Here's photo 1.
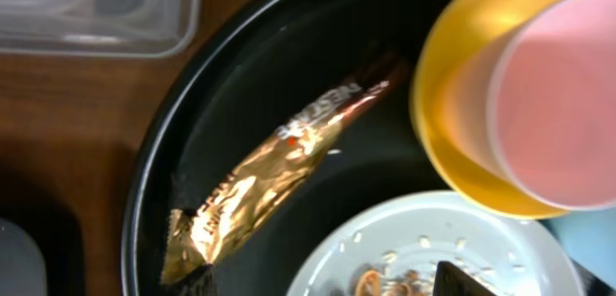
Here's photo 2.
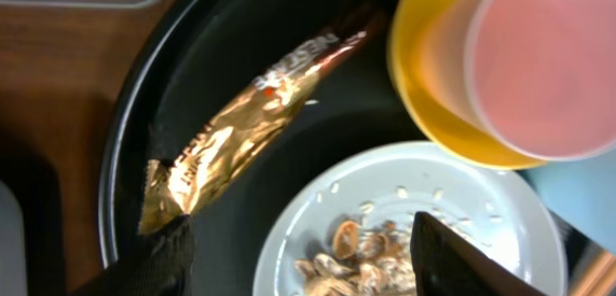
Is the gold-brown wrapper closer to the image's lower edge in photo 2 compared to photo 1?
no
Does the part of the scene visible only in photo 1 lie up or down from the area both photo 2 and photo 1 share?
up
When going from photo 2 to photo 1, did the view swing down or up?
up
